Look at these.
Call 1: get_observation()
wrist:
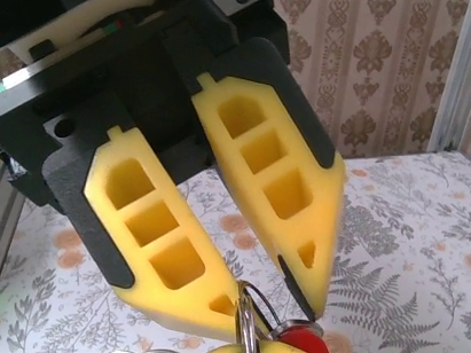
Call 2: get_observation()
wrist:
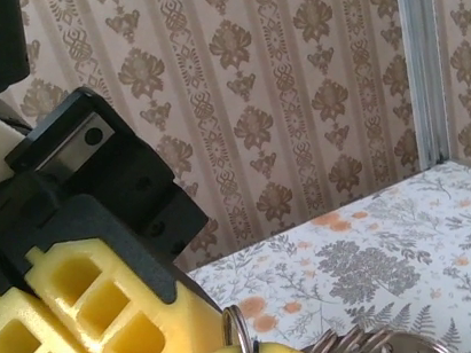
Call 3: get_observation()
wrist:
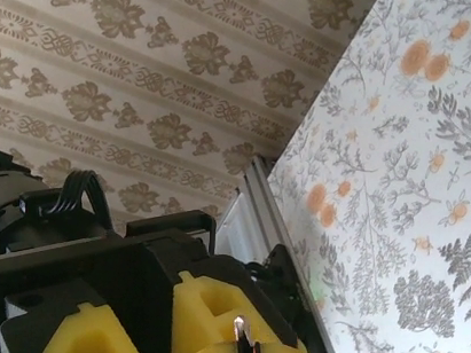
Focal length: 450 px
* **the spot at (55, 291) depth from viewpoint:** 11.6cm.
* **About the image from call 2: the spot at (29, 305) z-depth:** 10.8cm.
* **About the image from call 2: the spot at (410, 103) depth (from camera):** 81.3cm.
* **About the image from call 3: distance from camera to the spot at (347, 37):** 69.9cm.
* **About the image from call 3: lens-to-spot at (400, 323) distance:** 38.9cm.
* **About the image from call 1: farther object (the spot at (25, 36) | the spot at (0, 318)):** The spot at (0, 318).
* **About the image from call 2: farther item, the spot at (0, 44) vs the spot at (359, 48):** The spot at (359, 48).
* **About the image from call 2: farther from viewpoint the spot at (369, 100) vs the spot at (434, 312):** The spot at (369, 100).
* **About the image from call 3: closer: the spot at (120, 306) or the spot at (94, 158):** The spot at (120, 306).
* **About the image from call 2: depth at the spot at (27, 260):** 11.4cm.
